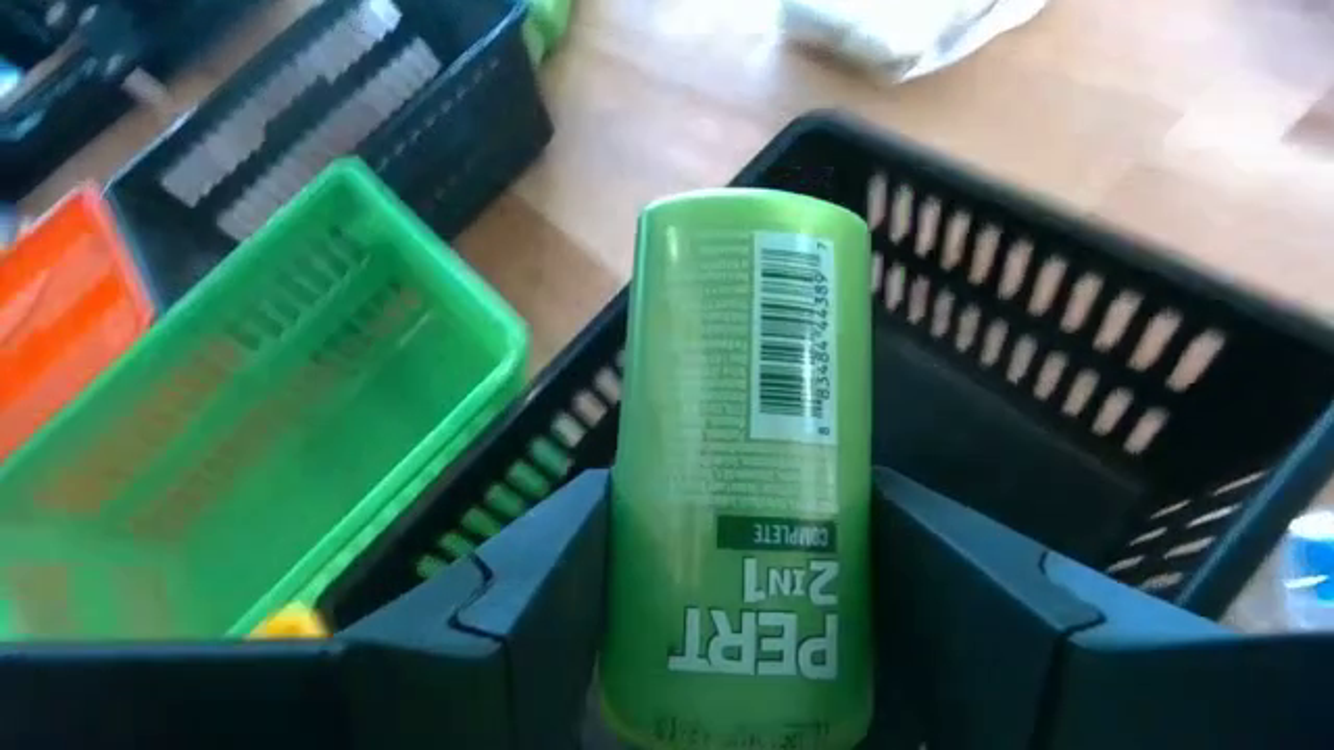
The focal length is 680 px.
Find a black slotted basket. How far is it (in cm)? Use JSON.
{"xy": [1084, 365], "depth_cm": 13.1}
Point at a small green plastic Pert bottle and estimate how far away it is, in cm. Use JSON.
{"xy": [728, 459], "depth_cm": 9.0}
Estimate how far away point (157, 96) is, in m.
0.409
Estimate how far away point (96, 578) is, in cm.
19.9
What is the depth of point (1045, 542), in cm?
14.4
